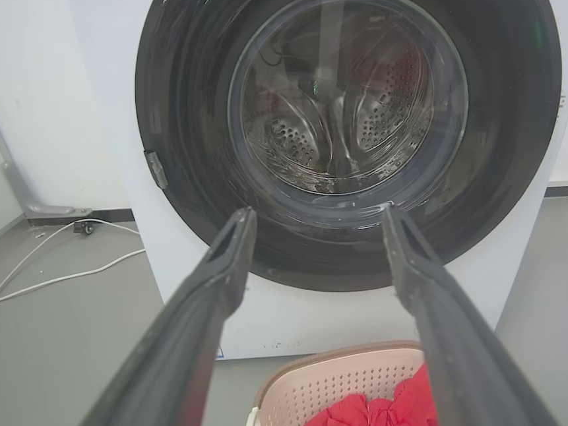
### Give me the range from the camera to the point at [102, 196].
Roughly 46.2 in

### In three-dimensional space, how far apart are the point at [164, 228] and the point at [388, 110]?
Roughly 14.4 in

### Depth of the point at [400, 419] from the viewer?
Roughly 18.6 in

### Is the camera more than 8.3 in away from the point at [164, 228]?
Yep

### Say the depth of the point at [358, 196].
Roughly 19.8 in

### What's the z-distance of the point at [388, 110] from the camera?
Roughly 17.3 in

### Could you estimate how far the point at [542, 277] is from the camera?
Roughly 30.4 in

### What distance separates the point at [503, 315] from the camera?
Roughly 27.2 in

